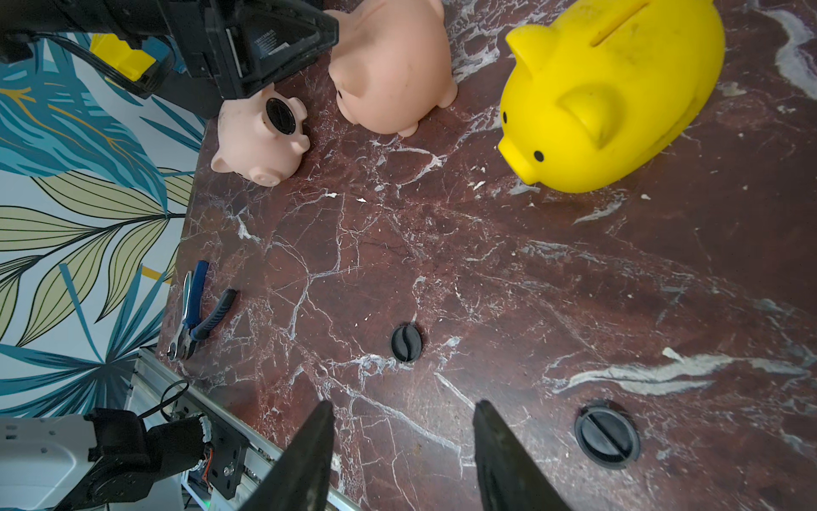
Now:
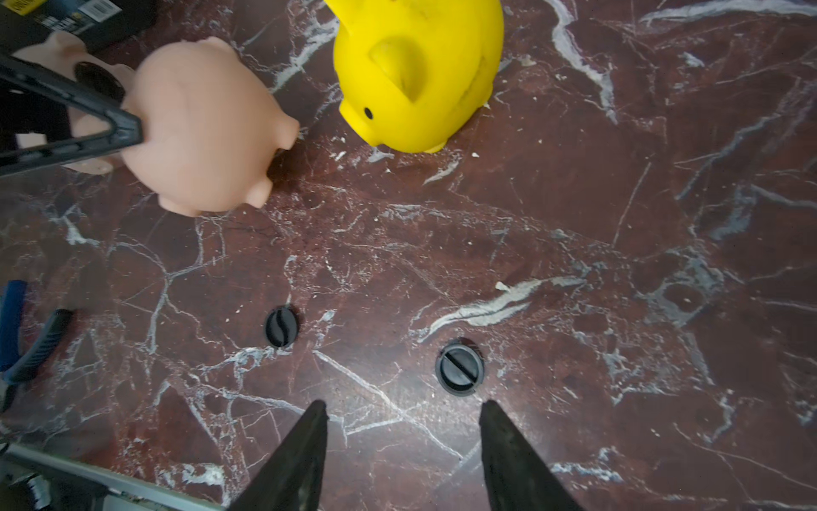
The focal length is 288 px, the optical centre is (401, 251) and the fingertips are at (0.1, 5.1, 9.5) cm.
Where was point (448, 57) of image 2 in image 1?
[651, 102]
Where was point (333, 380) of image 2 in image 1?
[453, 407]
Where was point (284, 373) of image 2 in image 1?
[404, 386]
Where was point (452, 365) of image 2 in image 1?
[595, 428]
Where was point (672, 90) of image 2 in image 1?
out of view
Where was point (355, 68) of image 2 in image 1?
[532, 113]
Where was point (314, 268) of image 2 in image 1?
[442, 292]
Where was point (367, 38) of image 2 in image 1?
[556, 85]
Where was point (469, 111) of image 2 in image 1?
[655, 153]
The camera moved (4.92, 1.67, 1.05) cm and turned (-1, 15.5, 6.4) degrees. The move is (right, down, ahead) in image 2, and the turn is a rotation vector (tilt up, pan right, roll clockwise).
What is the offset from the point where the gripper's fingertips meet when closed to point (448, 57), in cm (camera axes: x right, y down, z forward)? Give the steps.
Same point in image 1: (651, 102)
Lens distortion: small
Corrected for the turn = (651, 102) rotated by (1, -15.5, -6.4) degrees = (525, 101)
Disparity in x = 525 - 448 = 77 px
Pixels from centre = 525 - 401 = 124 px
Depth = (focal length * move right - pixels from centre * move ahead) / disparity = (288 * 4.92 - 124 * 1.05) / 77 = (1416.96 - 130.2) / 77 = 1286.76 / 77 = 16.7 cm
Right of the camera: about 2.8 cm
Down from the camera: about -10.5 cm
Offset = (right, down, depth) - fingertips = (2.8, -10.5, 16.7) - (0.1, 5.1, 9.5) = (2.7, -15.6, 7.2) cm
Between the fingers? no
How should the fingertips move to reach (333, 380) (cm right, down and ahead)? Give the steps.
Same point in image 1: (453, 407)
Lens distortion: small
Corrected for the turn = (453, 407) rotated by (1, -15.5, -6.4) degrees = (391, 395)
Disparity in x = 391 - 333 = 58 px
Pixels from centre = 391 - 401 = -10 px
Depth = (focal length * move right - pixels from centre * move ahead) / disparity = (288 * 4.92 - (-10) * 1.05) / 58 = (1416.96 - (-10.5)) / 58 = 1427.46 / 58 = 24.6 cm
Right of the camera: about -5.8 cm
Down from the camera: about 10.3 cm
Offset = (right, down, depth) - fingertips = (-5.8, 10.3, 24.6) - (0.1, 5.1, 9.5) = (-5.9, 5.2, 15.1) cm
Between the fingers? no
